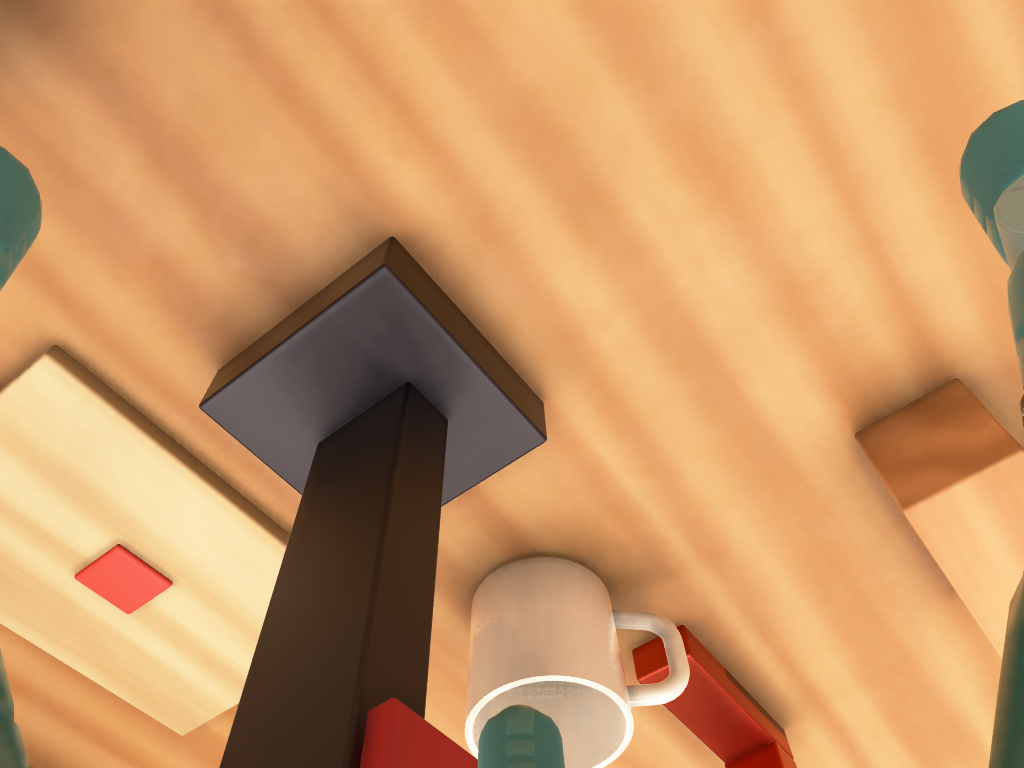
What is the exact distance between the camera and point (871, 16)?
0.337 meters

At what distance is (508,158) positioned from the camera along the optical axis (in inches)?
14.37

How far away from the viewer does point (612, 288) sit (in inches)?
15.74

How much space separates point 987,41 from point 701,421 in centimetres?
21.4

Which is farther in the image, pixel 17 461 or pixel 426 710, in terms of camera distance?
pixel 426 710

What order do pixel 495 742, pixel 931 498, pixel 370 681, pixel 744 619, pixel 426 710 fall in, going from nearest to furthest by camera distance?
1. pixel 495 742
2. pixel 370 681
3. pixel 931 498
4. pixel 744 619
5. pixel 426 710

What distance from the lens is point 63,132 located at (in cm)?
35.5

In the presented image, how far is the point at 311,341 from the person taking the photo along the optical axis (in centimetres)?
37.2

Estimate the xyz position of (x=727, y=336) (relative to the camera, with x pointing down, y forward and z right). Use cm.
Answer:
(-2.4, 41.5, 10.9)

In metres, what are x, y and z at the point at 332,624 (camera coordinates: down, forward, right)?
(0.080, 0.272, -0.059)

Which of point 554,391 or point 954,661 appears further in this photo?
point 954,661

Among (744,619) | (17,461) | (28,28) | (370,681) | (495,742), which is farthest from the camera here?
(744,619)

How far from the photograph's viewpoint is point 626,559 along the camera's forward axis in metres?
0.495

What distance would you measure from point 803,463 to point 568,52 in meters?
0.258

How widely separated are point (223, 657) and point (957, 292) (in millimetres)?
469

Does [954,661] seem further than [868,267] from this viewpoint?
Yes

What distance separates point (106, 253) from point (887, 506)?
17.28 inches

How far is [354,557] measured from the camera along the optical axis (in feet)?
0.967

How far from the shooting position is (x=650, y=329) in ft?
1.352

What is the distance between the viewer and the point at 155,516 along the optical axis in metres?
0.454

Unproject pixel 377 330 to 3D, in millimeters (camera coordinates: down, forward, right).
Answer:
(-24, 370, -61)

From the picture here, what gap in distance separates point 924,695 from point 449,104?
0.507 m

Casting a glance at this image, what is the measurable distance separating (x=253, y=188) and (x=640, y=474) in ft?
0.824
